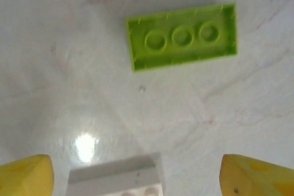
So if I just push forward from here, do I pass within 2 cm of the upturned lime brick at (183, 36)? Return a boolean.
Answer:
False
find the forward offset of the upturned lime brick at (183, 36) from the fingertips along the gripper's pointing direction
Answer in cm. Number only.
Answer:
7.9
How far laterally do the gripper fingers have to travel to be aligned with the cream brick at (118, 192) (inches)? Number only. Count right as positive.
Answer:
-0.4
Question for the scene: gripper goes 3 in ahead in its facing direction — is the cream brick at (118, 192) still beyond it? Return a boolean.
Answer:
False
